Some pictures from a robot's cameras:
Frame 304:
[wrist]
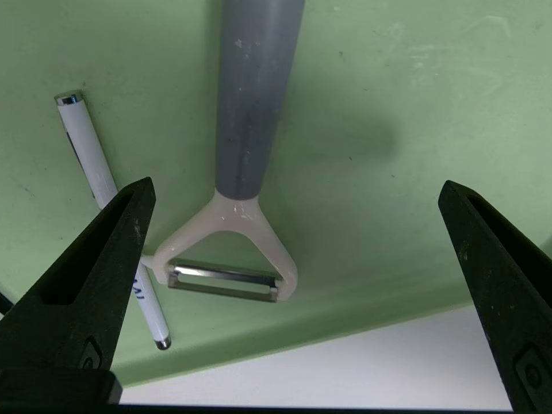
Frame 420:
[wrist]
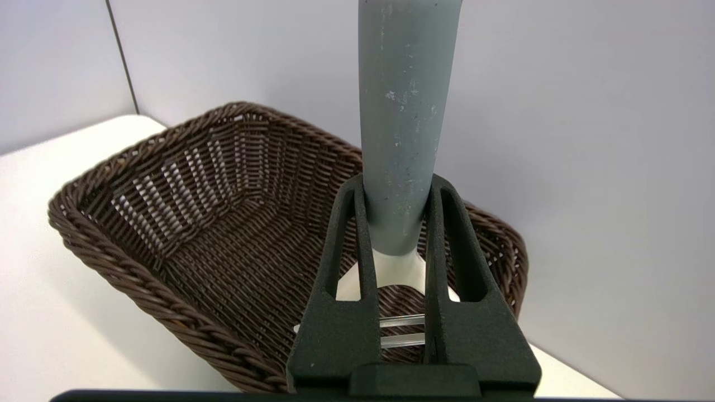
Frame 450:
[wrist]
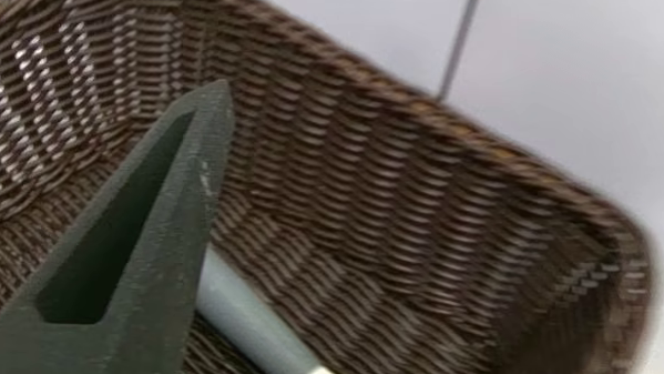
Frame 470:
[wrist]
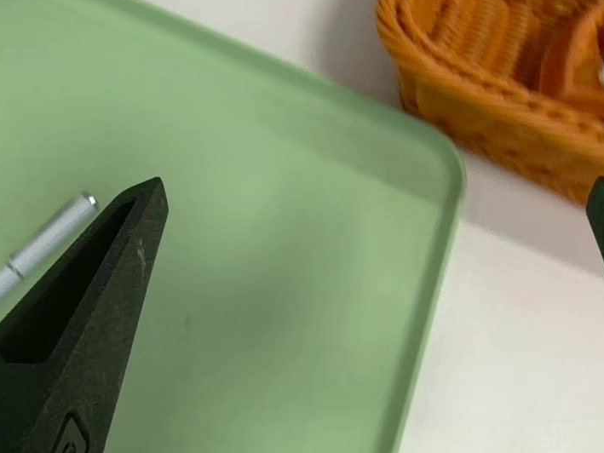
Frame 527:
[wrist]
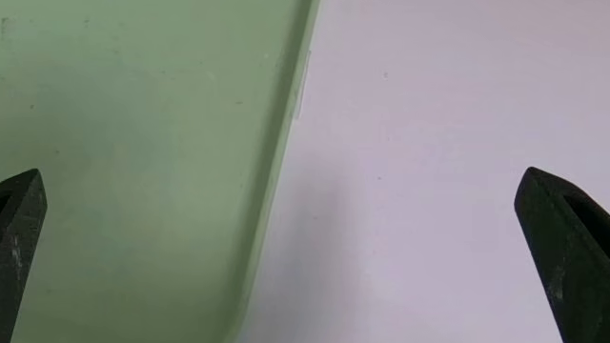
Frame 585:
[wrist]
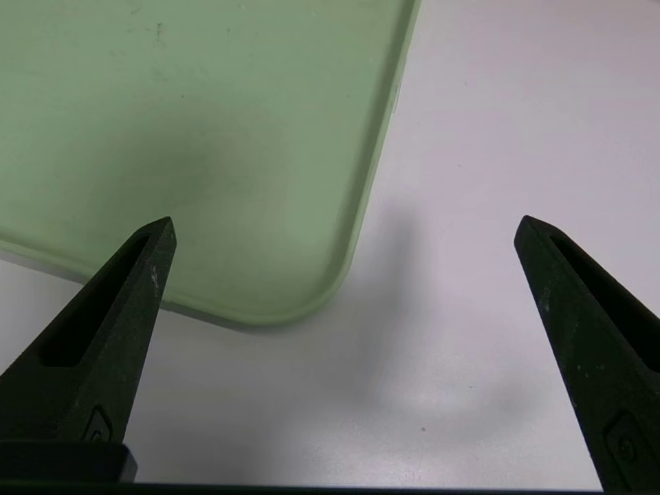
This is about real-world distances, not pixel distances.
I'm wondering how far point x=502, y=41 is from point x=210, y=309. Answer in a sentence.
The Euclidean distance from point x=210, y=309 to point x=502, y=41 measures 19.1cm.
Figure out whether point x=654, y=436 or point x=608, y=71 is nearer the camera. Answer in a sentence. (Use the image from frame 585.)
Between point x=608, y=71 and point x=654, y=436, the lens is nearest to point x=654, y=436.
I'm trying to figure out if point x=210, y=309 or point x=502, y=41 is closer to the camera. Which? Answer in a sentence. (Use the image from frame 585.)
Of point x=210, y=309 and point x=502, y=41, the shallower in depth is point x=210, y=309.
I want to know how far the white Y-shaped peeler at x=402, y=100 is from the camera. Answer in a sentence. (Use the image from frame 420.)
In camera coordinates, the white Y-shaped peeler at x=402, y=100 has a depth of 10.5cm.
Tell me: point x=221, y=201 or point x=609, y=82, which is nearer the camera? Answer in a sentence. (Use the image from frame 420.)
Out of point x=221, y=201 and point x=609, y=82, closest to the camera is point x=609, y=82.
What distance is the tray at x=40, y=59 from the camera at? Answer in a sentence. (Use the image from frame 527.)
The depth at the tray at x=40, y=59 is 21.4cm.
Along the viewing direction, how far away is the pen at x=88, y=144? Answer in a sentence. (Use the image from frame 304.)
The camera's distance to the pen at x=88, y=144 comes out to 13.9cm.
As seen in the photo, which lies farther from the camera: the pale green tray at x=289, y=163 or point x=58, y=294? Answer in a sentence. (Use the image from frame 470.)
For the pale green tray at x=289, y=163 versus point x=58, y=294, the deeper object is the pale green tray at x=289, y=163.
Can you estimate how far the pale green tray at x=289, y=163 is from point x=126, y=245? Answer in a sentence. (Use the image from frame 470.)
The distance from point x=126, y=245 to the pale green tray at x=289, y=163 is 21.0cm.
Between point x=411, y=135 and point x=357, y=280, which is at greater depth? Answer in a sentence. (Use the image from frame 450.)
From the camera's viewpoint, the farther of point x=411, y=135 and point x=357, y=280 is point x=357, y=280.
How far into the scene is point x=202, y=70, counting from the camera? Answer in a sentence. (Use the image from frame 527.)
Looking through the camera, point x=202, y=70 is about 22.7cm away.
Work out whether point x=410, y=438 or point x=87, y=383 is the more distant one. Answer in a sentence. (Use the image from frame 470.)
From the camera's viewpoint, the farther of point x=410, y=438 and point x=87, y=383 is point x=410, y=438.
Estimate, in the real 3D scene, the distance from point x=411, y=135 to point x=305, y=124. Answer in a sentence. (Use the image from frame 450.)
Going straight from point x=411, y=135 to point x=305, y=124 covers 5.7cm.
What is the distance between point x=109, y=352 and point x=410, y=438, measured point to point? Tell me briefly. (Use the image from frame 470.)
Straight-line distance, point x=109, y=352 to point x=410, y=438: 20.4cm.
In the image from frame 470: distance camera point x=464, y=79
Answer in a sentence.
The estimated depth of point x=464, y=79 from the camera is 24.0cm.
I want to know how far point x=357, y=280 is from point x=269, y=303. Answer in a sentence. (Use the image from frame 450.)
The estimated distance from point x=269, y=303 to point x=357, y=280 is 4.5cm.
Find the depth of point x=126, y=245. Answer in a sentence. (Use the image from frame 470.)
Measured from the camera, point x=126, y=245 is 9.7cm away.
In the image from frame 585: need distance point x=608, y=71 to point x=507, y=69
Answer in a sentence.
The distance of point x=608, y=71 from point x=507, y=69 is about 5.4cm.
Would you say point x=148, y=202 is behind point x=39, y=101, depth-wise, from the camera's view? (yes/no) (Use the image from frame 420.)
no
